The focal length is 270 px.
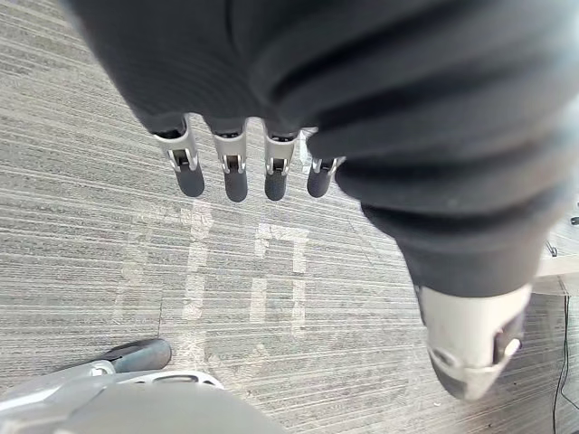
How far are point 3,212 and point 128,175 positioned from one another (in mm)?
201

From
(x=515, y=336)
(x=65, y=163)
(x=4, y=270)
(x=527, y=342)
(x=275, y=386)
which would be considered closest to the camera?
(x=515, y=336)

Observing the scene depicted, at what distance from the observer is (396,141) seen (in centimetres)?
5.6

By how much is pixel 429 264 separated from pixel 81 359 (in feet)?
2.029

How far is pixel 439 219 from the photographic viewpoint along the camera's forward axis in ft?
0.206

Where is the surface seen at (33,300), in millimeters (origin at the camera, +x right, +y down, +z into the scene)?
(-443, 130, 459)

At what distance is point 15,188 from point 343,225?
71.6 centimetres

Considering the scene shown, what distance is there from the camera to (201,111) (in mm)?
83

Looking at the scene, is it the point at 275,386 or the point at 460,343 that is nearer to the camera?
the point at 460,343

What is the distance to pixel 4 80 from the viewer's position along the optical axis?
1.602 ft

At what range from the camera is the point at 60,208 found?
1.635 feet

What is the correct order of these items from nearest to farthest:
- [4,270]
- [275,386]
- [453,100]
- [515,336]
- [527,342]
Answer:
[453,100] < [515,336] < [4,270] < [275,386] < [527,342]

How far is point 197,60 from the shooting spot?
6.5 centimetres

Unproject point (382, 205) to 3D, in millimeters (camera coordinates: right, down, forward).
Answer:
(22, -5, 70)

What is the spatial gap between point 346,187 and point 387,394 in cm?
89.4

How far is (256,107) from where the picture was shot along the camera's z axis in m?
0.078

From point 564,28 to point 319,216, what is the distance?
0.733 m

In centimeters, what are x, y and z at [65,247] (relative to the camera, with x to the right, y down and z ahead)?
(-41.5, 4.2, 49.3)

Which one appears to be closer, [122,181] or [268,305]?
[122,181]

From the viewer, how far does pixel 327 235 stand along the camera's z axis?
77.7cm

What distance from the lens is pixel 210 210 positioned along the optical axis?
2.065ft

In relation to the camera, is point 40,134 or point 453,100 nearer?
point 453,100

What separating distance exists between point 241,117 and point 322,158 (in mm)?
35
